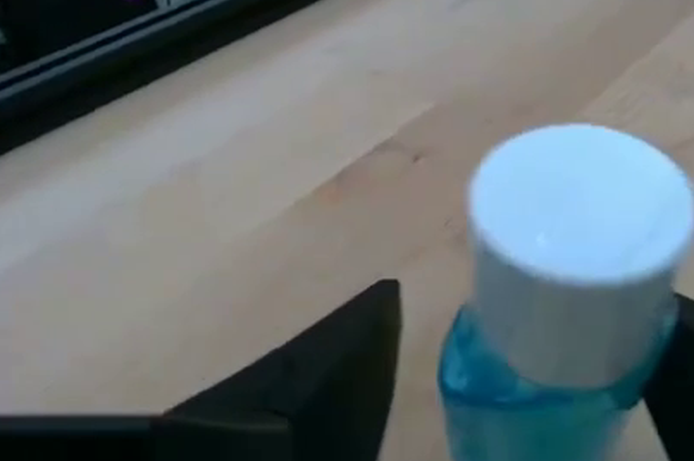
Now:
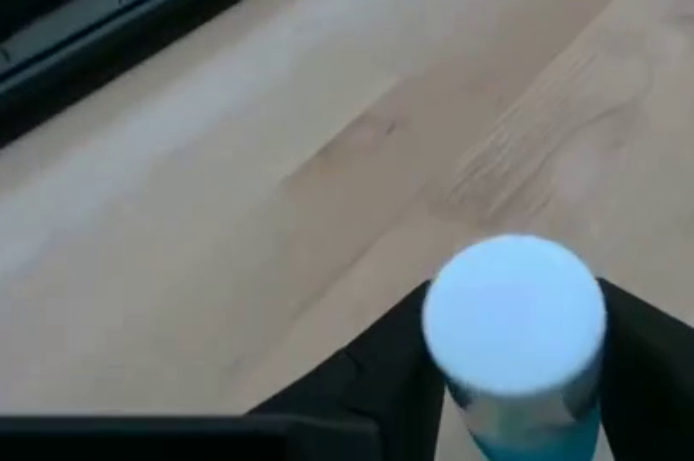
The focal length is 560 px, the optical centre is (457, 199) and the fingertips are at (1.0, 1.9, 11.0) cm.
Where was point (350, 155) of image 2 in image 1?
[372, 180]
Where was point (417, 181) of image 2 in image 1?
[443, 213]
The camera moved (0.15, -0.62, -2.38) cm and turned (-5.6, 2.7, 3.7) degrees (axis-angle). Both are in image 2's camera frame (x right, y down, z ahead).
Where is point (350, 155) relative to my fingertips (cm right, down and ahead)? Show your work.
Match in image 1: (372, 180)
Lens distortion: small
Corrected for the turn = (372, 180) rotated by (5.6, -2.7, -3.7) degrees = (341, 131)
Disparity in y = 131 - 155 = -24 px
Pixels from centre = 131 - 199 = -68 px
Depth = (focal length * move down - pixels from centre * move ahead) / disparity = (560 * (-0.62) - (-68) * (-2.38)) / (-24) = (-347.2 - 161.84) / (-24) = -509.04 / (-24) = 21.2 cm
Right of the camera = (x - centre x) * depth / focal length = (350 - 457) * 21.2 / 560 = -4.1 cm
Down from the camera = (y - centre y) * depth / focal length = (155 - 199) * 21.2 / 560 = -1.7 cm
From the fingertips = (right, down, depth) - fingertips = (-4.1, -1.7, 21.2) - (1.0, 1.9, 11.0) = (-5.1, -3.6, 10.2) cm
Between the fingers? no
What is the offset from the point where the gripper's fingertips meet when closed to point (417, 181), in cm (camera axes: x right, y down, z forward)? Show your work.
Match in image 1: (443, 213)
Lens distortion: small
Corrected for the turn = (443, 213) rotated by (5.6, -2.7, -3.7) degrees = (416, 160)
Disparity in y = 160 - 181 = -21 px
Pixels from centre = 160 - 199 = -39 px
Depth = (focal length * move down - pixels from centre * move ahead) / disparity = (560 * (-0.62) - (-39) * (-2.38)) / (-21) = (-347.2 - 92.82) / (-21) = -440.02 / (-21) = 21.0 cm
Right of the camera = (x - centre x) * depth / focal length = (417 - 457) * 21.0 / 560 = -1.5 cm
Down from the camera = (y - centre y) * depth / focal length = (181 - 199) * 21.0 / 560 = -0.7 cm
From the fingertips = (right, down, depth) - fingertips = (-1.5, -0.7, 21.0) - (1.0, 1.9, 11.0) = (-2.5, -2.6, 10.0) cm
Between the fingers? no
